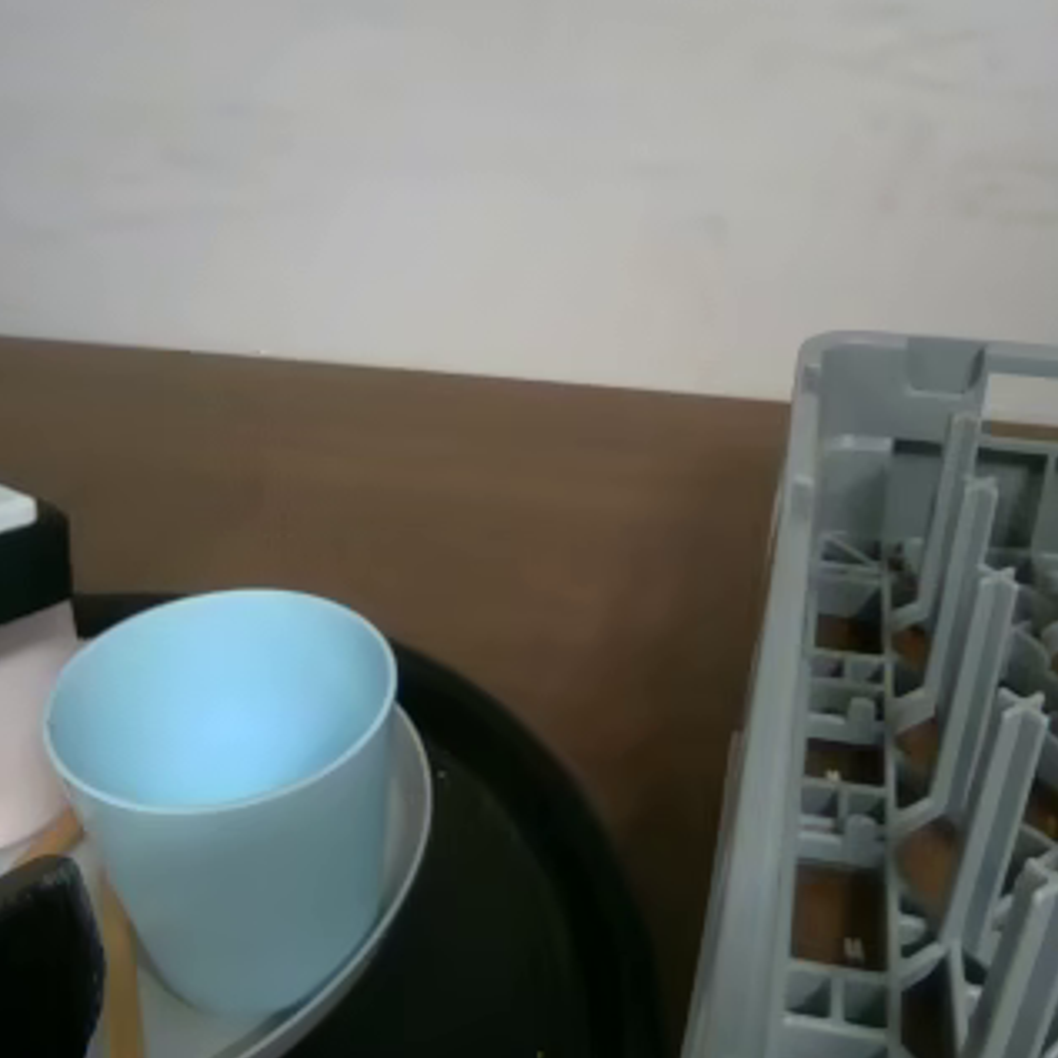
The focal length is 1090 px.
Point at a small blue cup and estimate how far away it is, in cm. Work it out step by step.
Position in the image: (221, 705)
Edges: (170, 607), (346, 959)
Span in pixels = √((346 - 170)² + (959 - 607)²) = 394 px
Real span ≈ 9.5 cm
Depth = focal length × real span / span in pixels = 1090 × 9.5 / 394 = 26.3 cm
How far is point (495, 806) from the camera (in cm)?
32.9
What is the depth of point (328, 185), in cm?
61.5
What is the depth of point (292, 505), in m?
0.512
